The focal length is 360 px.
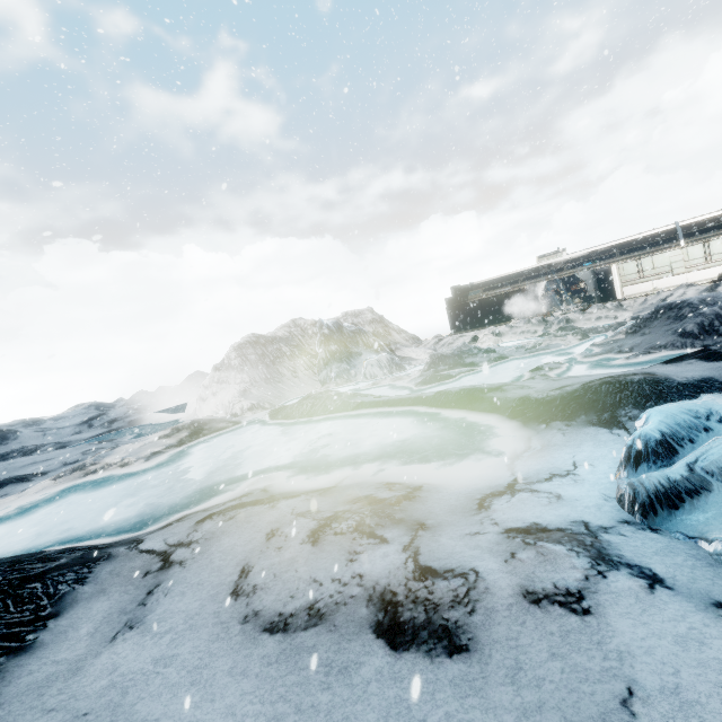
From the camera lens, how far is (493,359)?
19156mm

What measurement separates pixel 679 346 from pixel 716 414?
30.6ft

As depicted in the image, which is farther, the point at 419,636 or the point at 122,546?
the point at 122,546

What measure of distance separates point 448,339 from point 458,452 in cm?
2480

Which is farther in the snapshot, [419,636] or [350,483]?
[350,483]

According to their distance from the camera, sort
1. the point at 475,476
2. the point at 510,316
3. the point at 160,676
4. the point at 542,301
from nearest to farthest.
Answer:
the point at 160,676
the point at 475,476
the point at 542,301
the point at 510,316

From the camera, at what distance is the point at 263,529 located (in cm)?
591

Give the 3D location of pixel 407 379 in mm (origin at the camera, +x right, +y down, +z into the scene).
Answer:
(2612, 1039, 20141)

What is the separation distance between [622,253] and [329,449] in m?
34.1

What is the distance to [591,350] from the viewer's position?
16344 millimetres

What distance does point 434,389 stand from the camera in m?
16.6

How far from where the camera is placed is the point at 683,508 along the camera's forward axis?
13.1ft

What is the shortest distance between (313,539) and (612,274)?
103ft

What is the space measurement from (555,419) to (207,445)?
14.3m

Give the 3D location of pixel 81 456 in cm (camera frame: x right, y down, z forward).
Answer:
(-1466, 500, 1895)

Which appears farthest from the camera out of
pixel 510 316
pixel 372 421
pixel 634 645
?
pixel 510 316

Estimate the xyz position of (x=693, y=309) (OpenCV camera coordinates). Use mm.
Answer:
(12439, -1922, 13516)

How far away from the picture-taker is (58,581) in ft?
18.2

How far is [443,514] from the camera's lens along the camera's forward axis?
17.1 feet

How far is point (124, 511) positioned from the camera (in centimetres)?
1030

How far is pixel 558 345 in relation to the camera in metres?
19.0

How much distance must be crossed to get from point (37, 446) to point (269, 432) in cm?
2406

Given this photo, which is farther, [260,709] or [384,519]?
[384,519]
